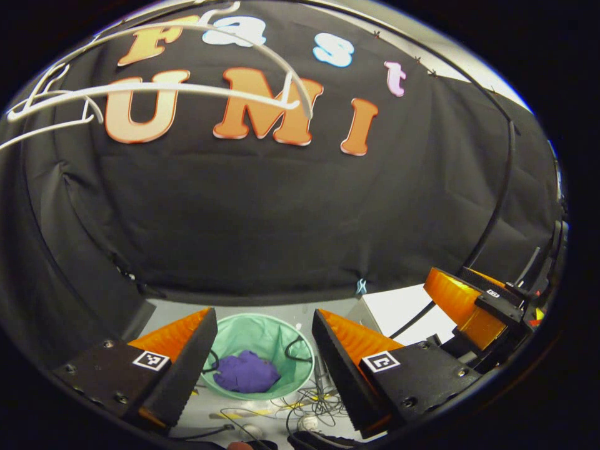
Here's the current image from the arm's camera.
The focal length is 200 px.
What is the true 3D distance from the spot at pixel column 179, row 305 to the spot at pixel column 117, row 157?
Somewhere around 95.3 cm.

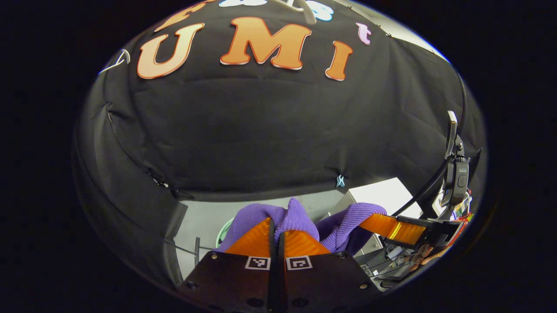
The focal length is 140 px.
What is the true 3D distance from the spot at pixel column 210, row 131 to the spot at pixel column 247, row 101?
Somewhere around 23.8 cm.

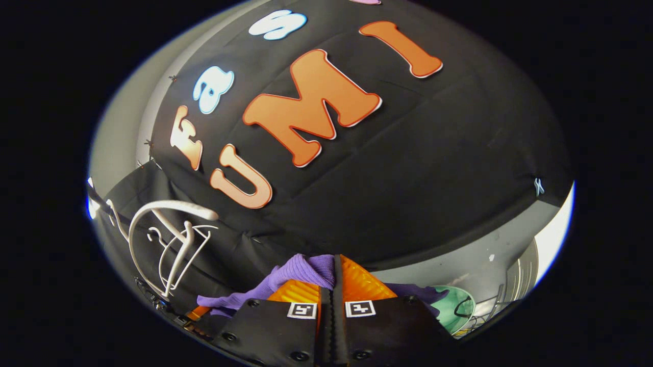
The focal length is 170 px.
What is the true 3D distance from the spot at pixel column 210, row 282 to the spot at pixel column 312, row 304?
Somewhere around 106.9 cm.

